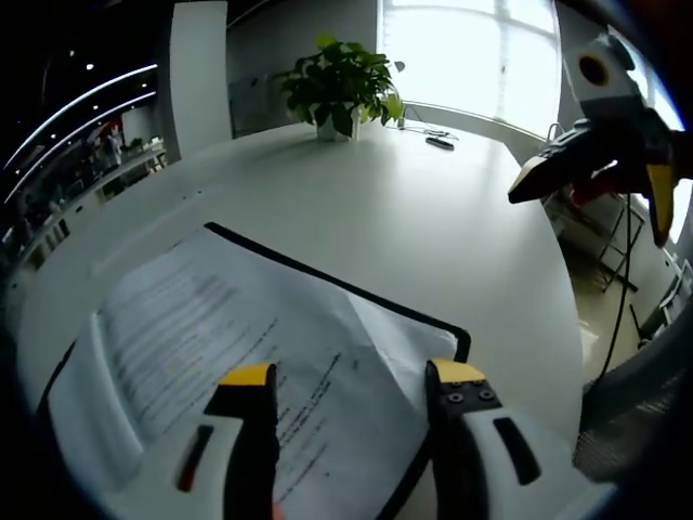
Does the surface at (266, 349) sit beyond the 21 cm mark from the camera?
No.

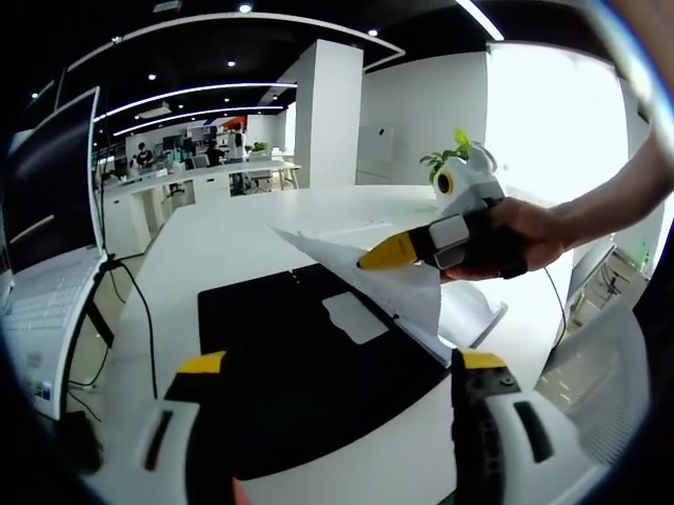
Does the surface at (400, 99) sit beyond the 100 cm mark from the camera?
Yes.

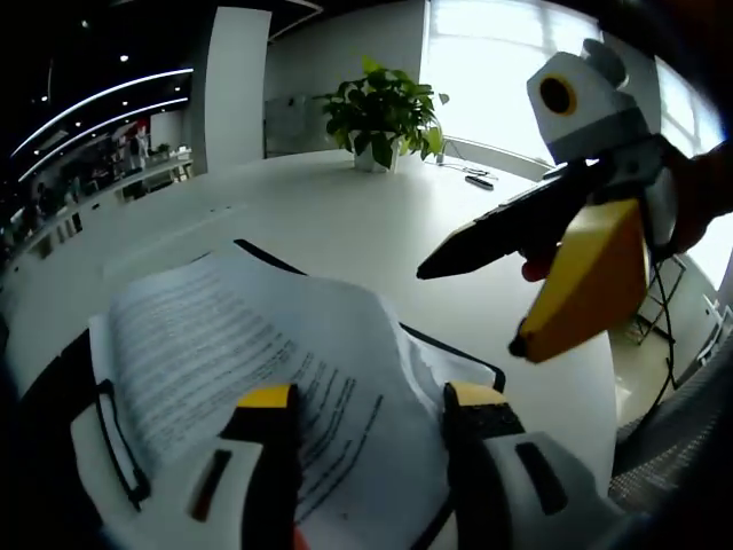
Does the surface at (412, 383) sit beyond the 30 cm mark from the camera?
No.

